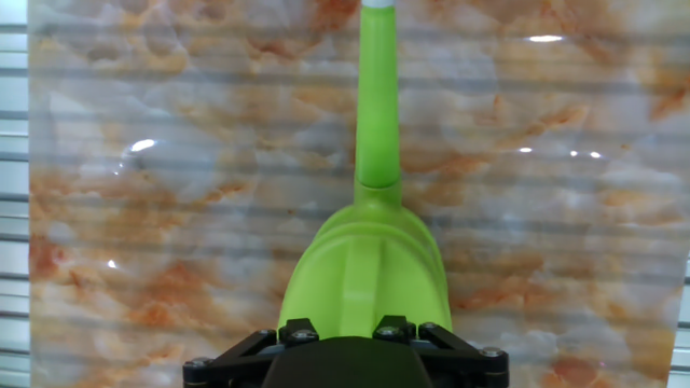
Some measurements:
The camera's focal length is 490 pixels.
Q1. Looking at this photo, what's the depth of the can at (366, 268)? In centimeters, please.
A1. 28.1 cm

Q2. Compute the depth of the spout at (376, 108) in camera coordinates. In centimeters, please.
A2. 32.7 cm

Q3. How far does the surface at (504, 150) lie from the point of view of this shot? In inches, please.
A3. 16.6 in

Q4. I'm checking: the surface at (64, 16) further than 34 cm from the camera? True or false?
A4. true

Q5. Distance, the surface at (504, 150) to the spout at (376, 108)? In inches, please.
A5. 5.9 in

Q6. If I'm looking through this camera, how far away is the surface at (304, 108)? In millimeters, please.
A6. 435 mm

